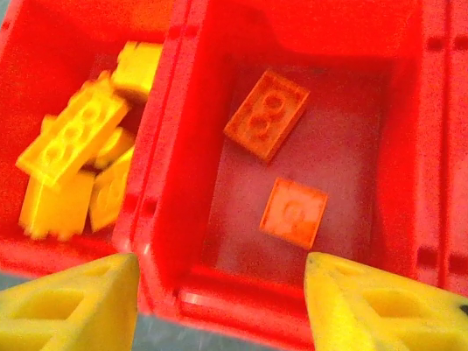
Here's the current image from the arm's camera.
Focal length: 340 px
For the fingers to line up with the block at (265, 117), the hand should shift 2.7cm to the right.
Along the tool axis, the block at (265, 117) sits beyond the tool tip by 12.9cm.
